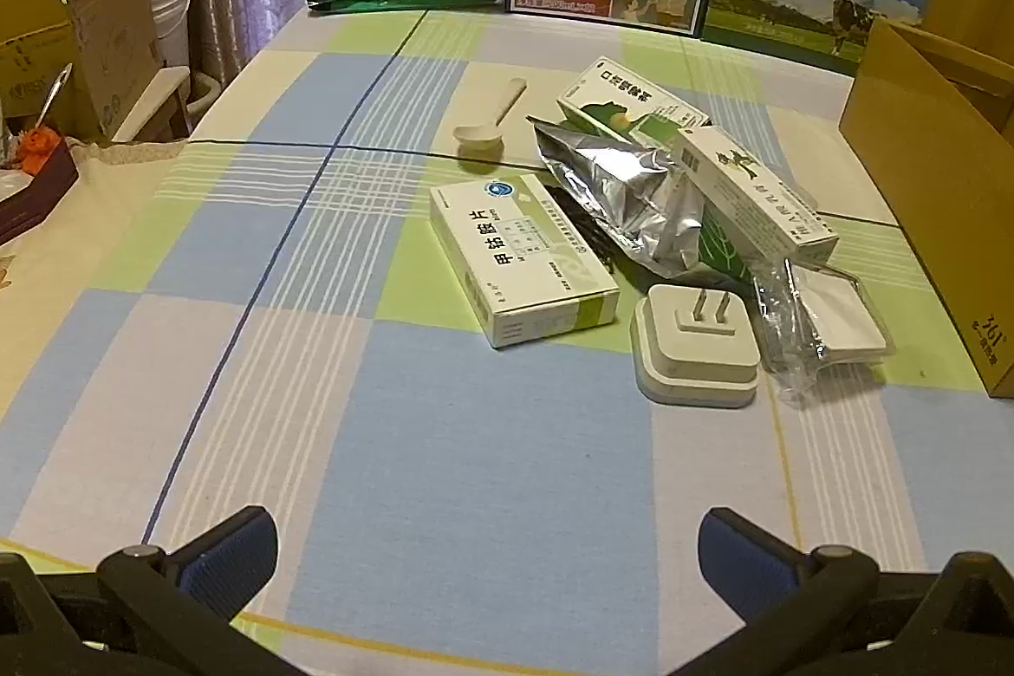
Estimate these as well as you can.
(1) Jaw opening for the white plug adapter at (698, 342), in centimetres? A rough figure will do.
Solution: 7
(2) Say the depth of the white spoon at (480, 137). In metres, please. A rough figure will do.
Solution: 0.45
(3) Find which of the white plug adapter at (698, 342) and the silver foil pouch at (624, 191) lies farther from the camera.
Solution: silver foil pouch
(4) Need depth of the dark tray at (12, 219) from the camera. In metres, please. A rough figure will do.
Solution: 0.78
